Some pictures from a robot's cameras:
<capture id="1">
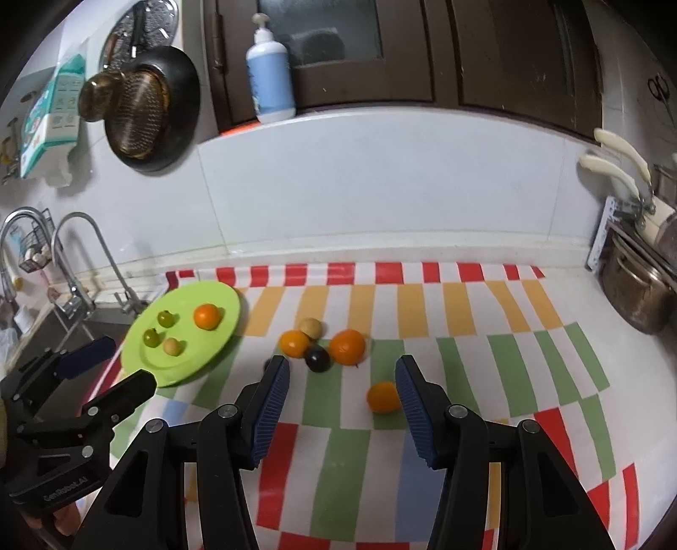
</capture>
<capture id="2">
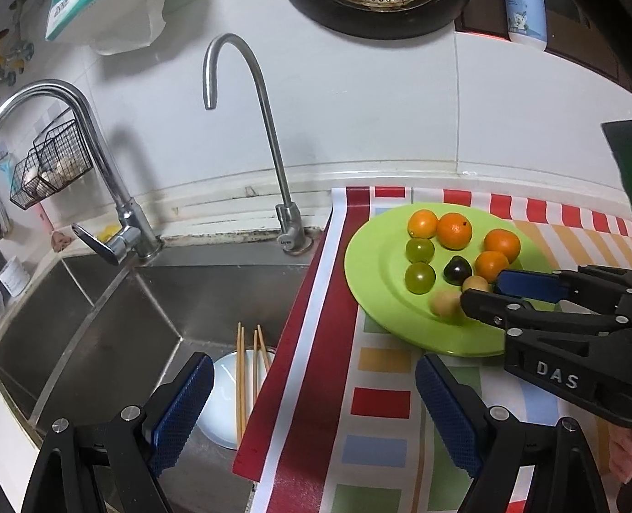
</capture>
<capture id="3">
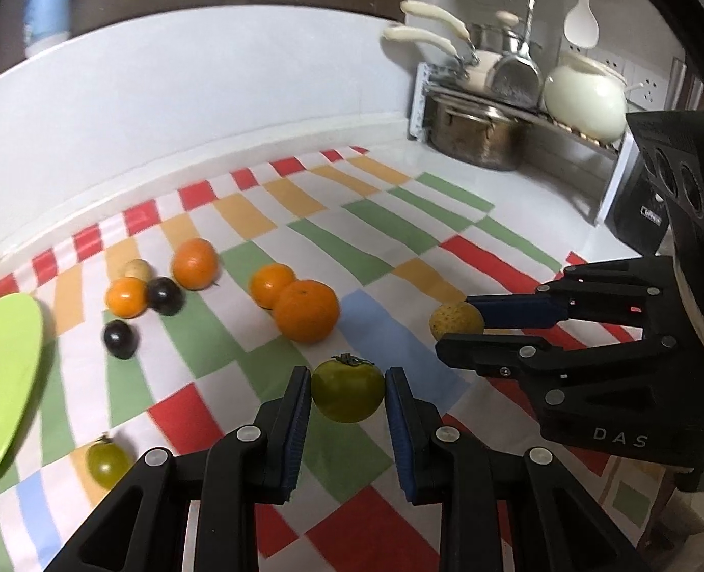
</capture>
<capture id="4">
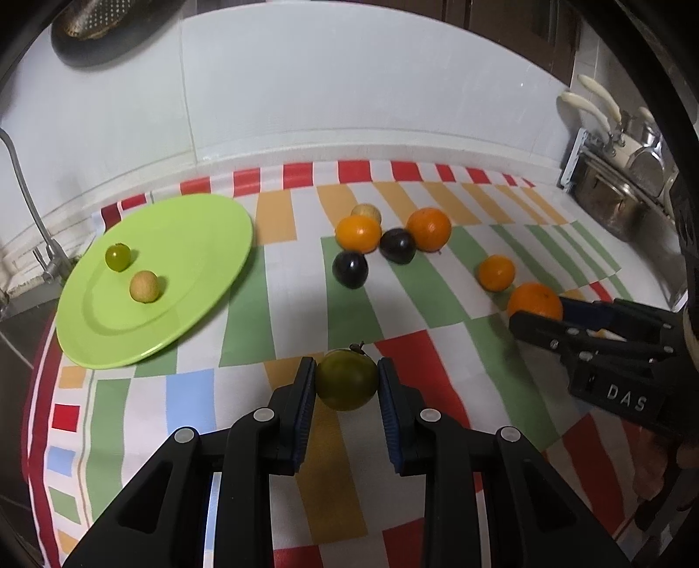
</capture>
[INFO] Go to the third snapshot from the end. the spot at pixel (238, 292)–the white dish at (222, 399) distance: 16.0 centimetres
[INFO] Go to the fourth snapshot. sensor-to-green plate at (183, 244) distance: 21.7 centimetres
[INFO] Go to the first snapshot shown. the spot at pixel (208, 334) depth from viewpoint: 32.8 centimetres
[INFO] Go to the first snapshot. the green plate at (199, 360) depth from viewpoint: 28.1 centimetres
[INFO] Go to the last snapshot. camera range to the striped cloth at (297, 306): 18.3 centimetres
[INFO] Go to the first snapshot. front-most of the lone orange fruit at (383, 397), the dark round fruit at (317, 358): The lone orange fruit
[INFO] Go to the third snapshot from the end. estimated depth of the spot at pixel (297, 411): 17.7 centimetres
